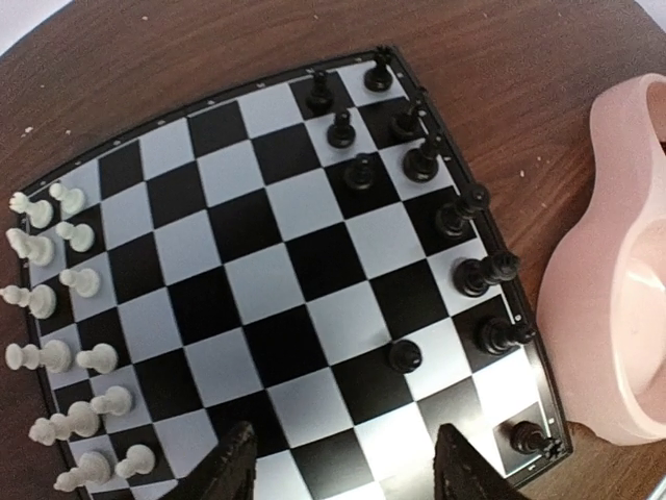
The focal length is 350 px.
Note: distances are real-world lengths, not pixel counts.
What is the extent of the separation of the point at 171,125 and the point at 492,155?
7.91 inches

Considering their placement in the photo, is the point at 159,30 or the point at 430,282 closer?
the point at 430,282

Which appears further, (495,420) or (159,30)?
(159,30)

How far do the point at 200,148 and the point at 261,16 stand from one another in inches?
5.42

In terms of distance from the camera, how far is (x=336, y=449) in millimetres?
149

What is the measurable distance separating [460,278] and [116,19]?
0.36 m

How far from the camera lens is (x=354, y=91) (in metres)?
0.19

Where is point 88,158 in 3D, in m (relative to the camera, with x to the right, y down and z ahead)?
(-0.161, -0.064, 0.175)

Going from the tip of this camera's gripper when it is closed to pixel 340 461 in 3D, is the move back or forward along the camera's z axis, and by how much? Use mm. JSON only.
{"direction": "forward", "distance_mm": 55}

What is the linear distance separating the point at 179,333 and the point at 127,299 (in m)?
0.04

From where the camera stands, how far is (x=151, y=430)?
0.14 metres

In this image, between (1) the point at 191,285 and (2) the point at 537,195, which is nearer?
(1) the point at 191,285

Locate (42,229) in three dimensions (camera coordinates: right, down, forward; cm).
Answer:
(-18.8, -1.9, 16.2)

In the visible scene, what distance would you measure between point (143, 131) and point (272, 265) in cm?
12.0

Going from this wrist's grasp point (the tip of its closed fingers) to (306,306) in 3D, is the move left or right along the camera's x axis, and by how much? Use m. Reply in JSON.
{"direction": "left", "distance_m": 0.018}

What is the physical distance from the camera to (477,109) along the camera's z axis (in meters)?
0.21

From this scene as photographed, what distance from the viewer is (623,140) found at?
180mm

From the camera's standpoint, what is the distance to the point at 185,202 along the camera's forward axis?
0.561 feet

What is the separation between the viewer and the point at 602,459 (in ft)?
0.54

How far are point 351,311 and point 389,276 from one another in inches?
0.99

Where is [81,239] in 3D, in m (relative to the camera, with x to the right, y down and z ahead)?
(-0.145, -0.012, 0.157)

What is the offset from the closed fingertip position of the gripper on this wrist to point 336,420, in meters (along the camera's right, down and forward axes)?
(-0.004, 0.022, 0.059)

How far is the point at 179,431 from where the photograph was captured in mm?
146

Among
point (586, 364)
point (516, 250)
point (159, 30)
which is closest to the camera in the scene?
point (586, 364)

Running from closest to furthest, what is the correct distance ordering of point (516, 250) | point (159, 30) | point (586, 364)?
point (586, 364) < point (516, 250) < point (159, 30)

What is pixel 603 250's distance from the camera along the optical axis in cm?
15.4

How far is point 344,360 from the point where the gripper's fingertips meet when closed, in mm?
66
